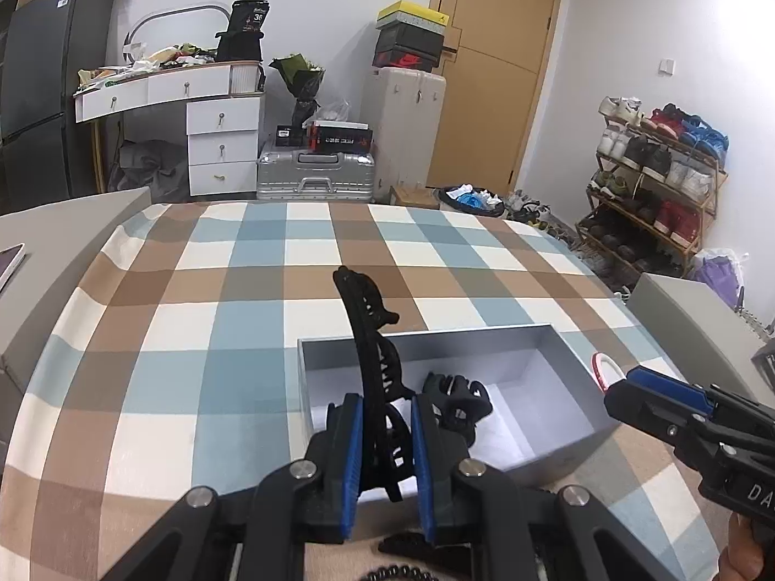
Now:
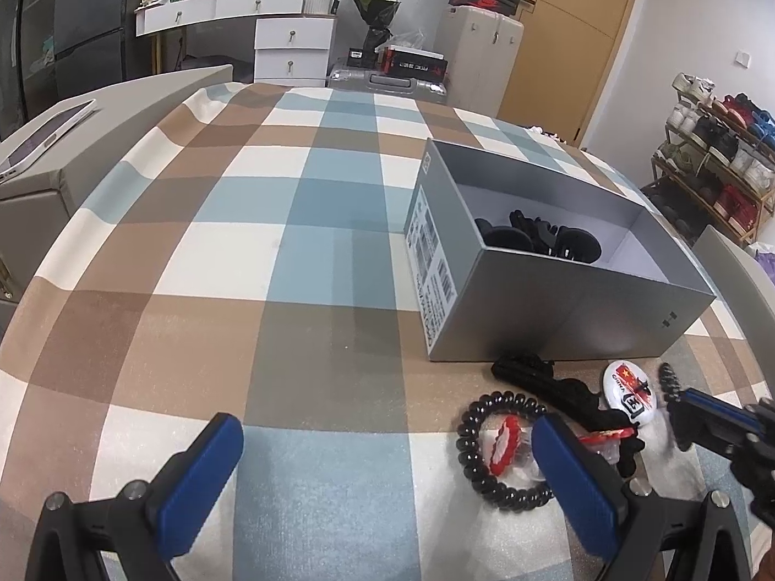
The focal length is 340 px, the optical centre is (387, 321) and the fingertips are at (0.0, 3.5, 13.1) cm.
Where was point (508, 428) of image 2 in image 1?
out of view
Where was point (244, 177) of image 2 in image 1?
[159, 353]
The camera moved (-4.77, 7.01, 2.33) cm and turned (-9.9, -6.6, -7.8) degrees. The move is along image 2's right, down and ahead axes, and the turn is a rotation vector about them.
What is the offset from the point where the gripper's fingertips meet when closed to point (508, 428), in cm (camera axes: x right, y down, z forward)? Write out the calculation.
In image 1: out of view, so can't triangulate
Depth ~ 11.6 cm
Right of the camera ~ 4.5 cm
Down from the camera ~ 3.9 cm
Offset = (right, down, depth) - fingertips = (4.5, 3.9, 11.6) - (0.0, 3.5, 13.1) = (4.5, 0.4, -1.5) cm
Would the fingertips close on that exact spot? maybe
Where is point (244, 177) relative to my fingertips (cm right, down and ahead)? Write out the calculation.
In image 1: (159, 353)
Lens distortion: too large to triangulate
Depth ~ 22.6 cm
Right of the camera ~ -10.9 cm
Down from the camera ~ -11.0 cm
Offset = (right, down, depth) - fingertips = (-10.9, -11.0, 22.6) - (0.0, 3.5, 13.1) = (-10.9, -14.5, 9.5) cm
Would the fingertips close on that exact spot? no
